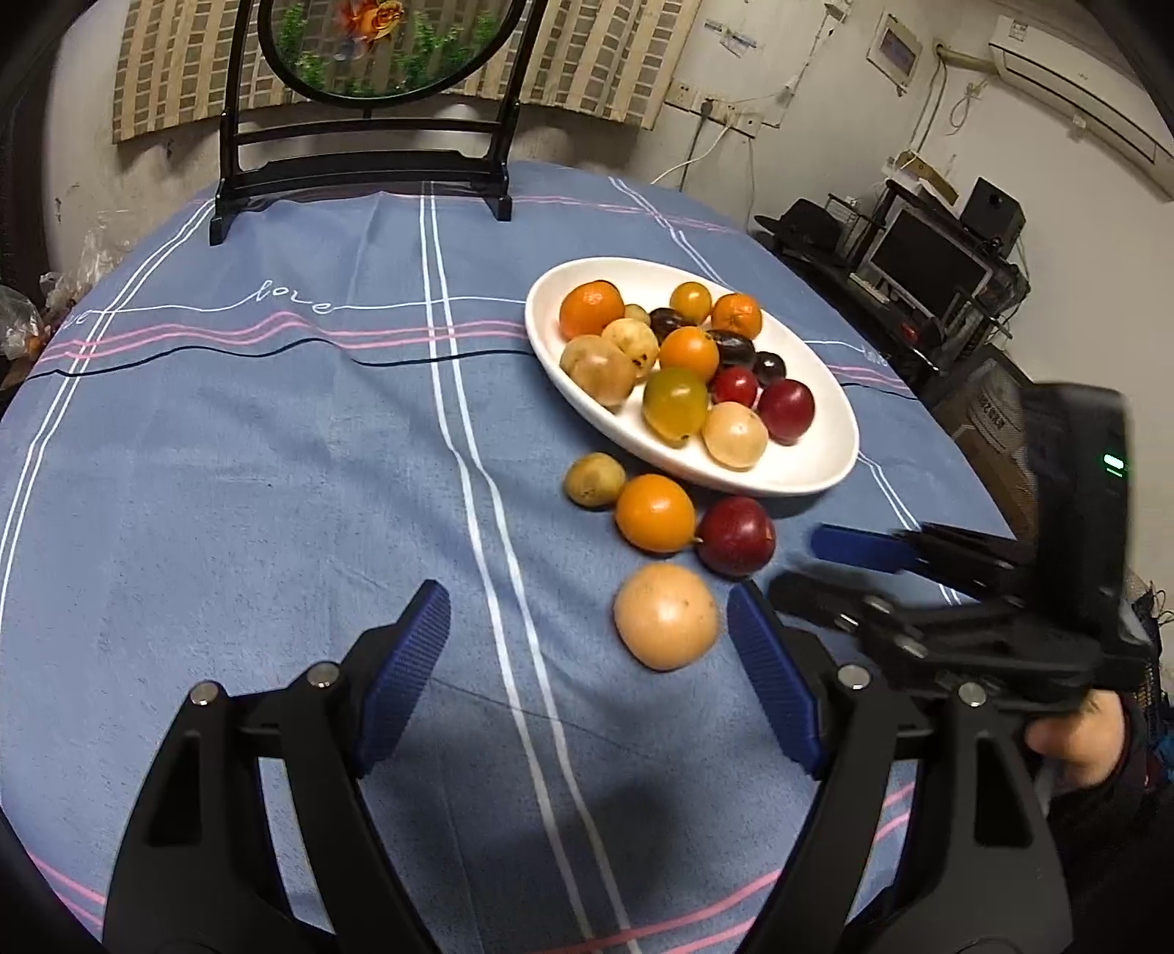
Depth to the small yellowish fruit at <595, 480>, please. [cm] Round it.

21 cm

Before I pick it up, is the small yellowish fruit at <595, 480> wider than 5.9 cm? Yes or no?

no

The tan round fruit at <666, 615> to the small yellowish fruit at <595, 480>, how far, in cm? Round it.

7 cm

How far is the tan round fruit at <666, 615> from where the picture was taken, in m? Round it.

0.16 m

